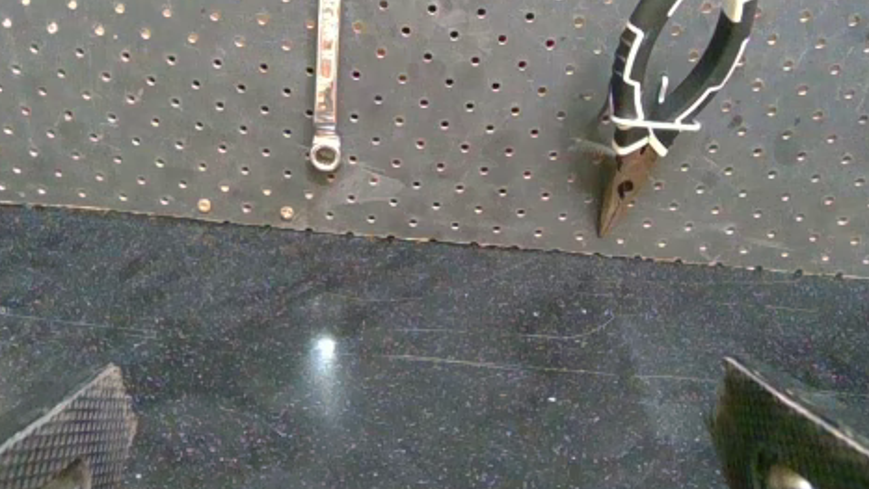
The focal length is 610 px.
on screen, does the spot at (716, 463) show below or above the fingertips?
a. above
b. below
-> b
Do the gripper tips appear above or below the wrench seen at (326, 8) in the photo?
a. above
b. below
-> b
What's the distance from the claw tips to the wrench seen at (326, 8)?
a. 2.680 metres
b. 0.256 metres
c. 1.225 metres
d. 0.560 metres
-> b
